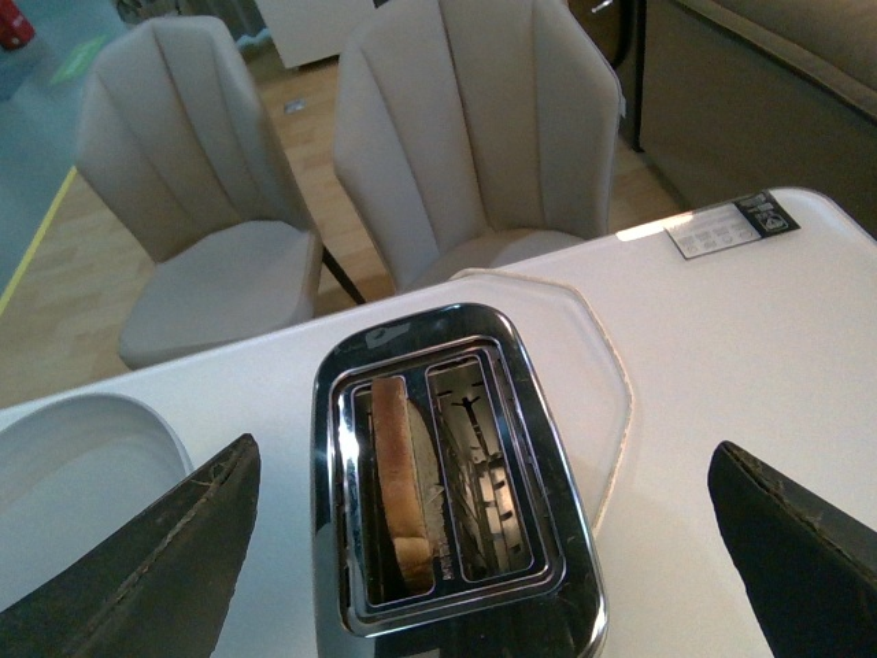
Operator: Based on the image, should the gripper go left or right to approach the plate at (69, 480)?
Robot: left
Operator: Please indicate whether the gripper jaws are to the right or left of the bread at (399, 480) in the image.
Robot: right
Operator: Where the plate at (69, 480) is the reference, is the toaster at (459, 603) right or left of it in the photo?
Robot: right
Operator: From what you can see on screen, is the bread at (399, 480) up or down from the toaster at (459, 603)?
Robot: up
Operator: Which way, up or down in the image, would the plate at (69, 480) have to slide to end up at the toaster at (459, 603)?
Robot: down
